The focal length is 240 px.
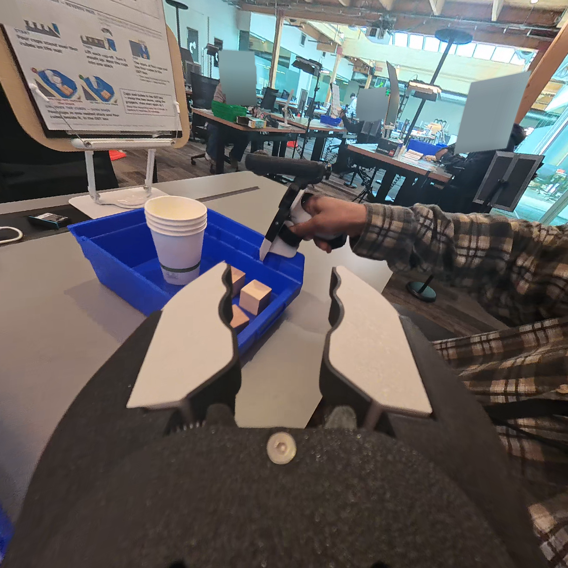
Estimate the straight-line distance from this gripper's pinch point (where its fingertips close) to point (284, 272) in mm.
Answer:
297

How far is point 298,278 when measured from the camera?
0.428 metres

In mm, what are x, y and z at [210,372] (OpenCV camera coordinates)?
(-21, 25, 68)

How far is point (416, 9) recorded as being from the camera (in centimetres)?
492.8

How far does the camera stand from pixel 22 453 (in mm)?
222

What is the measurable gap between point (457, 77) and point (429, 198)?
214.26 inches

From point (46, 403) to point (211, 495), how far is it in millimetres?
335

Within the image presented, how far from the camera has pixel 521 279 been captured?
361 mm

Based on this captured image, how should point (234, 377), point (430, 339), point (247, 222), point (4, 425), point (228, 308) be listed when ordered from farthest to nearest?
point (247, 222) > point (430, 339) > point (4, 425) > point (228, 308) > point (234, 377)

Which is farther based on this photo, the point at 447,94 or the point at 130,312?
the point at 447,94

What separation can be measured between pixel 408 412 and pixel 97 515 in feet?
0.217

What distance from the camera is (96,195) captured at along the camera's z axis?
568 mm

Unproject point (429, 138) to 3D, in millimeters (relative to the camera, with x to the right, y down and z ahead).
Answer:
(2615, -2615, 4268)

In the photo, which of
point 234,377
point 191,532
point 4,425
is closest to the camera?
point 191,532

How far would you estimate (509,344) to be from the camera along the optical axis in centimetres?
35.4

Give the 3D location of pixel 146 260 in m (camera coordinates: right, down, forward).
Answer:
(-0.265, -0.045, 0.460)

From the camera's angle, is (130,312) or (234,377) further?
(130,312)

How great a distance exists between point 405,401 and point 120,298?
0.433m

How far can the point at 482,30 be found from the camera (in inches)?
180.69

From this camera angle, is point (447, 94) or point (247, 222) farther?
point (447, 94)

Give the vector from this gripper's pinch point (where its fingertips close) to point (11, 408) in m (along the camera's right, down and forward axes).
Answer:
(-0.281, 0.139, 0.103)

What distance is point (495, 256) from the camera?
1.196 ft

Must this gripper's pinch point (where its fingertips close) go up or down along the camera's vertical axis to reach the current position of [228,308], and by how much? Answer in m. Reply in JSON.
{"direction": "down", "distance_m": 0.020}

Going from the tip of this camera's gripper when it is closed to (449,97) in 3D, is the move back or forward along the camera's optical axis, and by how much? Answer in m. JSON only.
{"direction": "forward", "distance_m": 4.681}

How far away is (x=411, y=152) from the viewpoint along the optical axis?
2060 mm

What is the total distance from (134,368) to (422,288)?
2.202 m
